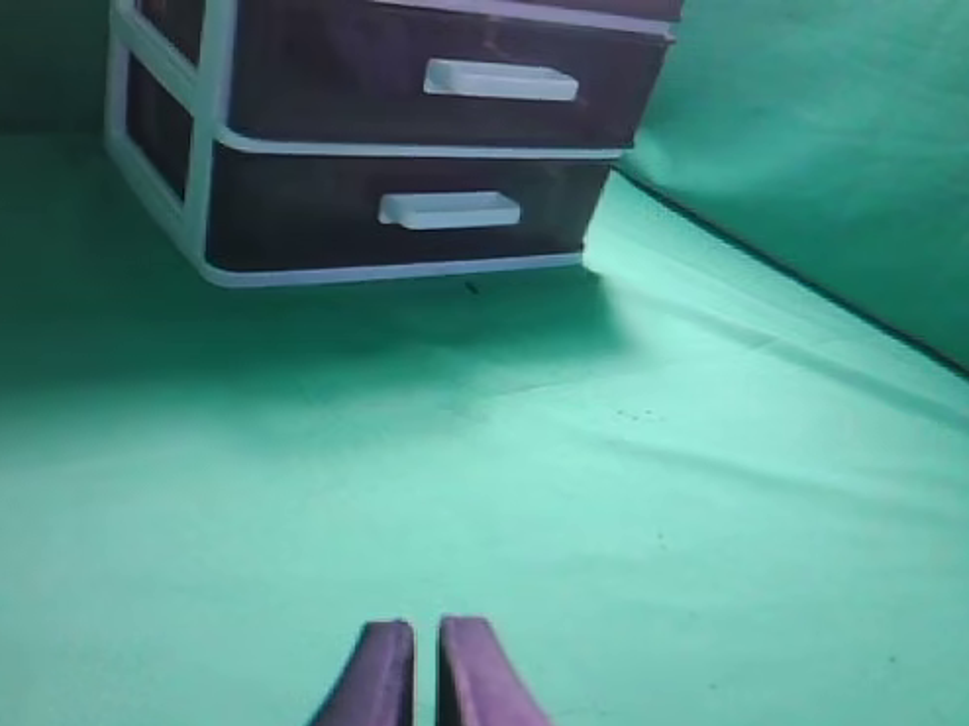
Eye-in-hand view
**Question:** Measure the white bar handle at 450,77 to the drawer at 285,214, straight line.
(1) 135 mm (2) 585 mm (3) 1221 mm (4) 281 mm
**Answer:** 1

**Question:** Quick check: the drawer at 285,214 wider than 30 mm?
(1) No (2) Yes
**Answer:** 2

